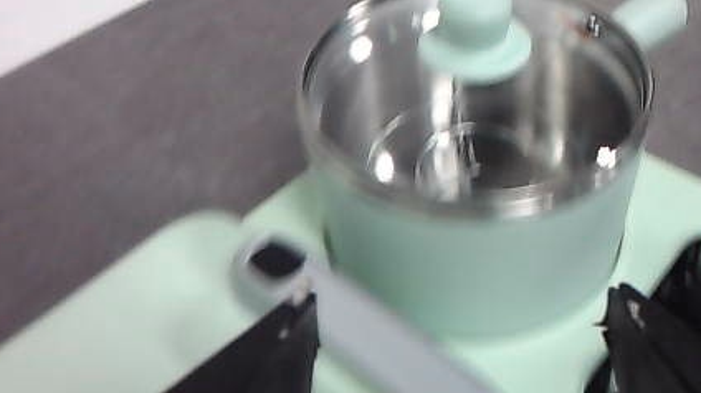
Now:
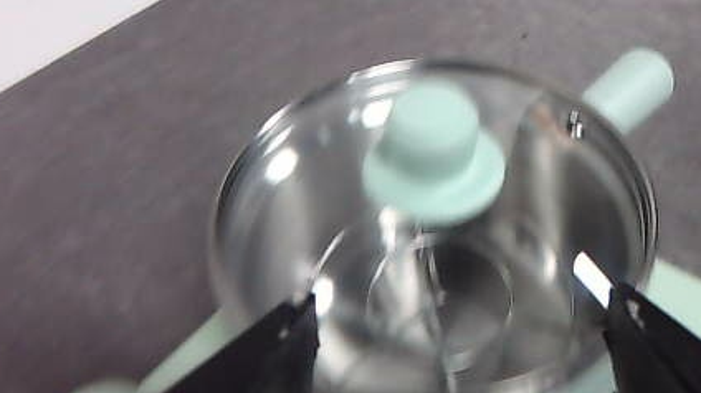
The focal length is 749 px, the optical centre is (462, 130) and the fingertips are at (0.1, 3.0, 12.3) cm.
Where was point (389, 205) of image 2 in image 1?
[438, 86]
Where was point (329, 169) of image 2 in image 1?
[394, 63]
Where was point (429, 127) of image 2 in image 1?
[473, 1]
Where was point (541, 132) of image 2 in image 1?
[563, 37]
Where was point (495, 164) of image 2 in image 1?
[523, 43]
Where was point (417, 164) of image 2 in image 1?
[461, 33]
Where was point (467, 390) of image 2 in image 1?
[486, 191]
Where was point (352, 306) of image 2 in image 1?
[406, 177]
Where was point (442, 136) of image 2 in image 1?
[482, 8]
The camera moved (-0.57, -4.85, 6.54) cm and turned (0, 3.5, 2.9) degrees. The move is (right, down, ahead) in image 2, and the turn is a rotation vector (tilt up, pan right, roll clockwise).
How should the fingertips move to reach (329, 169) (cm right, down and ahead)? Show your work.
Match in image 1: (394, 63)
Lens distortion: small
Without the rotation = (394, 63) rotated by (0, -3.5, -2.9) degrees = (344, 67)
Parallax in y = 67 − 169 = -102 px
Pixels from centre = 67 − 130 = -63 px
Depth = (focal length × move down − pixels from centre × move ahead) ÷ parallax = (749 × (-4.85) − (-63) × 6.54) ÷ (-102) = (-3632.65 − (-412.02)) ÷ (-102) = -3220.63 ÷ (-102) = 31.6 cm
Right of the camera = (x − centre x) × depth ÷ focal length = (329 − 462) × 31.6 ÷ 749 = -5.6 cm
Down from the camera = (y − centre y) × depth ÷ focal length = (169 − 130) × 31.6 ÷ 749 = 1.6 cm
From the fingertips = (right, down, depth) − fingertips = (-5.6, 1.6, 31.6) − (0.1, 3.0, 12.3) = (-5.7, -1.4, 19.3) cm
Between the fingers? no
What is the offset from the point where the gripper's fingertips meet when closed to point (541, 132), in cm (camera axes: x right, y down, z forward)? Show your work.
Match in image 1: (563, 37)
Lens distortion: small
Without the rotation = (563, 37) rotated by (0, -3.5, -2.9) degrees = (512, 34)
Parallax in y = 34 − 132 = -98 px
Pixels from centre = 34 − 130 = -96 px
Depth = (focal length × move down − pixels from centre × move ahead) ÷ parallax = (749 × (-4.85) − (-96) × 6.54) ÷ (-98) = (-3632.65 − (-627.84)) ÷ (-98) = -3004.81 ÷ (-98) = 30.7 cm
Right of the camera = (x − centre x) × depth ÷ focal length = (541 − 462) × 30.7 ÷ 749 = 3.2 cm
Down from the camera = (y − centre y) × depth ÷ focal length = (132 − 130) × 30.7 ÷ 749 = 0.1 cm
From the fingertips = (right, down, depth) − fingertips = (3.2, 0.1, 30.7) − (0.1, 3.0, 12.3) = (3.1, -2.9, 18.4) cm
Between the fingers? no
